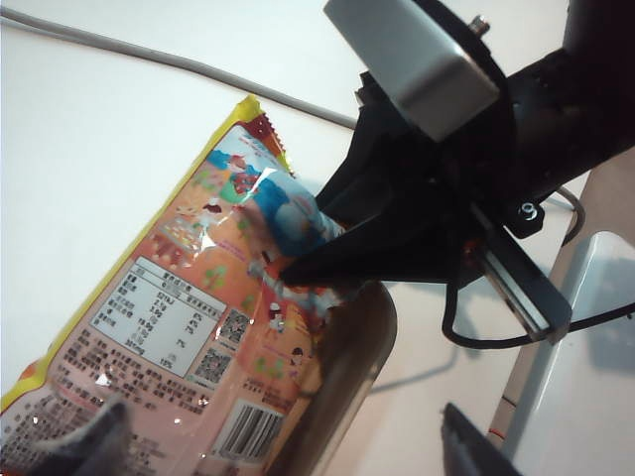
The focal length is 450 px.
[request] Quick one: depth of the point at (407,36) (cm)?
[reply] Looks like 12.2 cm.
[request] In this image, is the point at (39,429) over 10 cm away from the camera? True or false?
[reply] true
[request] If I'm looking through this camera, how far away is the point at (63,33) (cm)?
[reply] 33.4 cm or so.
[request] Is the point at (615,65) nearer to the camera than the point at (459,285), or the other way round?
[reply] The point at (615,65), I think.
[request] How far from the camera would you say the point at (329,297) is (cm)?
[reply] It's 21.8 cm away.
